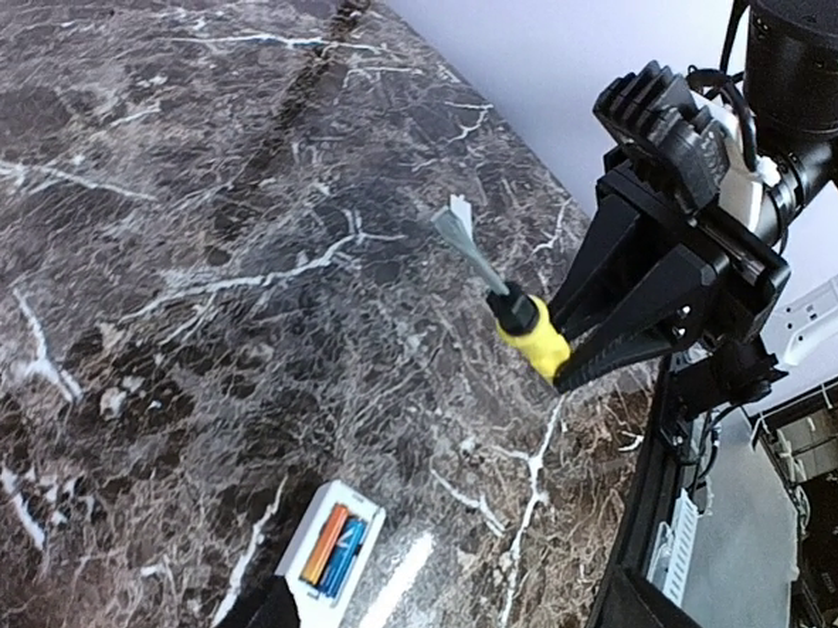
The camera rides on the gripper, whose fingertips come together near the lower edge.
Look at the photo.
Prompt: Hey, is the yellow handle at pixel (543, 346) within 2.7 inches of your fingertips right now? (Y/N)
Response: N

